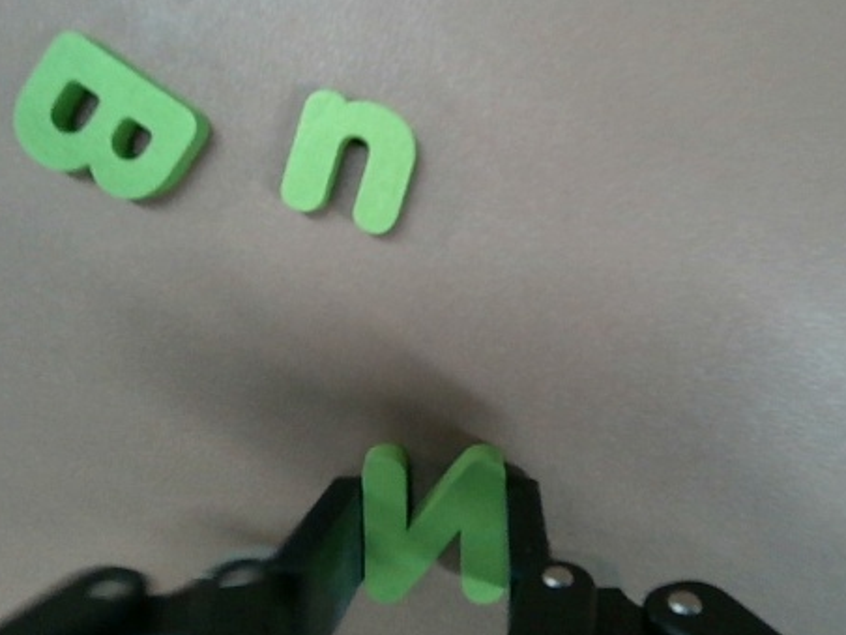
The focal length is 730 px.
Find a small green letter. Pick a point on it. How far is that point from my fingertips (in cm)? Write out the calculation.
Where the fingertips would meet: at (430, 541), depth ≈ 16.4 cm
Small green letter: at (77, 70), depth ≈ 13.5 cm
Forward = object depth − fingertip depth = 13.5 − 16.4 = -2.9 cm
Right of the fingertips ≈ -6.4 cm
Down from the fingertips ≈ -9.9 cm
Distance = √(forward² + right² + down²) = √((-2.9)² + (-6.4)² + (-9.9)²) = 12.1 cm
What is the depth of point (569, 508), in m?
0.158
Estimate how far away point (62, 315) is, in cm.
14.7
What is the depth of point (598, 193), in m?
0.151
